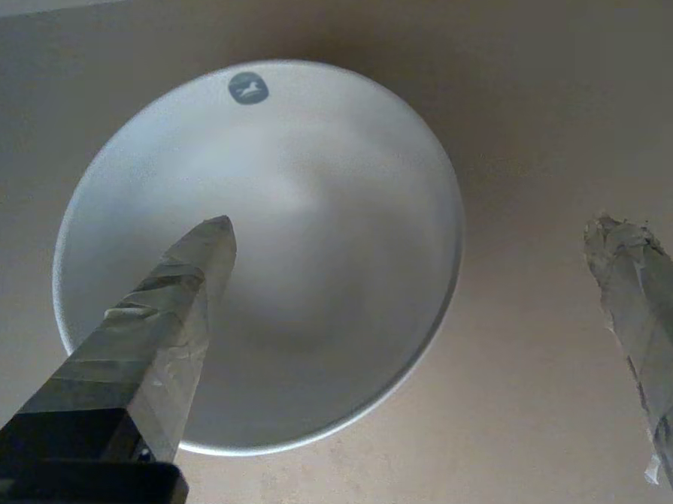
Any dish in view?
Yes

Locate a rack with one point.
Not visible

